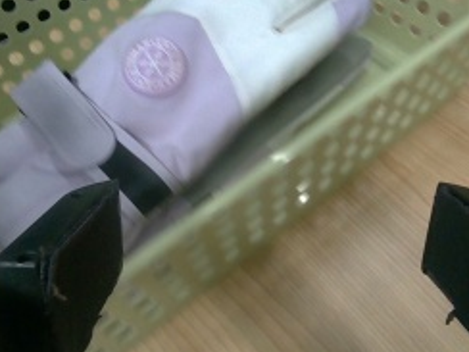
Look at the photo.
A gripper closing on the round embossed badge needs an opening of about 28 mm.
The distance of the glove located at x=250, y=16 from the basket located at x=39, y=14 is about 151 mm.
From the camera's viewpoint, the closer of the glove and the basket is the glove.
